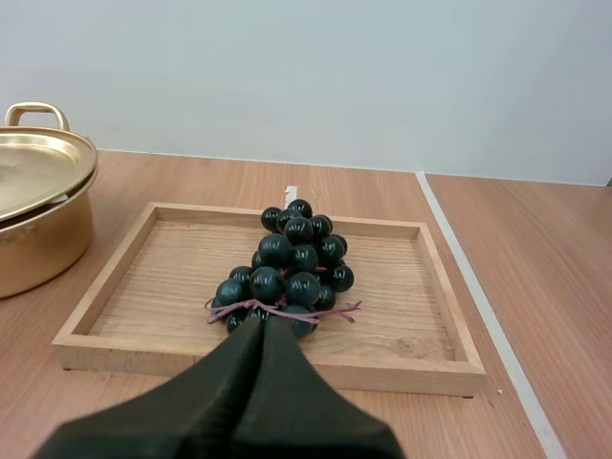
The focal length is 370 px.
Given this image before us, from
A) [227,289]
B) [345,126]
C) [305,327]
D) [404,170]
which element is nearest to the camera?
[305,327]

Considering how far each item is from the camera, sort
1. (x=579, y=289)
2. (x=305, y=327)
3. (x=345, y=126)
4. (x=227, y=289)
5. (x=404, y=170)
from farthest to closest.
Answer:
(x=404, y=170) > (x=345, y=126) > (x=579, y=289) > (x=227, y=289) > (x=305, y=327)

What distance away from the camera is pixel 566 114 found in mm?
440

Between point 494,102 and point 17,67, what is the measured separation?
21.78 inches

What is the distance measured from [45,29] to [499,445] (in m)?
0.554

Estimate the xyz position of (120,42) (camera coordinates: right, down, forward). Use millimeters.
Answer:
(-205, -209, 402)

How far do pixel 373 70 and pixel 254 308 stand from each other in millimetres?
318

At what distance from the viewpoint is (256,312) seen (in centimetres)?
22.0

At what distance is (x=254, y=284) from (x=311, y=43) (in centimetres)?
29.7

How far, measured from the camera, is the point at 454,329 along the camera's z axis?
0.253 m

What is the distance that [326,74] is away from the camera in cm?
41.8

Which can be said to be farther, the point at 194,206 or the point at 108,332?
the point at 194,206

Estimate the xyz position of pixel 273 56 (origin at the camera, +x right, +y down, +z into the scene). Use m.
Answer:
(-0.038, -0.196, 0.409)

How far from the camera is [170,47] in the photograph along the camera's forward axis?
40.4 cm

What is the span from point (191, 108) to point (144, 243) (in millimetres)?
201

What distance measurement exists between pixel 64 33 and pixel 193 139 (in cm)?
16.9

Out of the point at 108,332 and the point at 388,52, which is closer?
the point at 108,332

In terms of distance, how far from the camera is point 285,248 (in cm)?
24.5

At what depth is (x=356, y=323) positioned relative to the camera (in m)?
0.268

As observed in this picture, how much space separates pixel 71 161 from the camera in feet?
0.997

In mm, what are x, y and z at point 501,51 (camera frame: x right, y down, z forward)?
(211, -200, 401)

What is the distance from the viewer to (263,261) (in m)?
0.247

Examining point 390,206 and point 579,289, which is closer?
point 579,289
